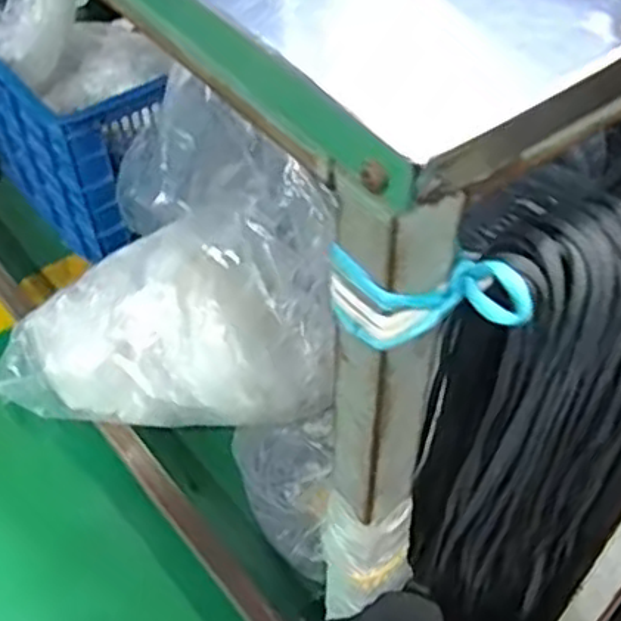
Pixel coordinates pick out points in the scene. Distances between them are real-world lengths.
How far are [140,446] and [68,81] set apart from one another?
1.902 feet

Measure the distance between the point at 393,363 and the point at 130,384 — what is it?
0.708 meters

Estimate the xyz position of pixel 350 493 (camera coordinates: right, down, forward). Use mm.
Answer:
(19, 89, 397)

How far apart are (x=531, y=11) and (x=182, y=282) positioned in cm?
68.2

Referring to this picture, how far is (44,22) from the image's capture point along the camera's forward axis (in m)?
1.156

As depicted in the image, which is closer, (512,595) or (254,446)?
(512,595)

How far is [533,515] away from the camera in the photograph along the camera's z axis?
50.8 centimetres

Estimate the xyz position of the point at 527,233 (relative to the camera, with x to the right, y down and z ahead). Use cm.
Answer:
(8.5, -2.9, 32.6)

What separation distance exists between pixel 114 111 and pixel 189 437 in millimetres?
446

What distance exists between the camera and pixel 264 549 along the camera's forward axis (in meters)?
1.031

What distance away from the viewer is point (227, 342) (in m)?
0.889

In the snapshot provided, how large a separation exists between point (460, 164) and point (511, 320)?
58 millimetres

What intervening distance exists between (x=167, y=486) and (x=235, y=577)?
0.140 meters

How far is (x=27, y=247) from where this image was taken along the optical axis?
154.8cm

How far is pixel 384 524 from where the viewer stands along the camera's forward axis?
1.354 feet

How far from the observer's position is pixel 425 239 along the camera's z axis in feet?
0.889

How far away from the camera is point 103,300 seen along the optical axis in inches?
37.28

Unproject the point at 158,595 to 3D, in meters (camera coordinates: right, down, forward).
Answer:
(-0.189, 0.353, 1.007)

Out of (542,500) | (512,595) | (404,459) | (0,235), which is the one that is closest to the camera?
(404,459)

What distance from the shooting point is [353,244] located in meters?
0.276

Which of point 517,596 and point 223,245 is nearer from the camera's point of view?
point 517,596

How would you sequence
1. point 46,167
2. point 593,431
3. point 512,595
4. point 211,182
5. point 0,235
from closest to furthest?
point 593,431
point 512,595
point 211,182
point 46,167
point 0,235

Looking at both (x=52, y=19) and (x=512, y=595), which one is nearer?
(x=512, y=595)
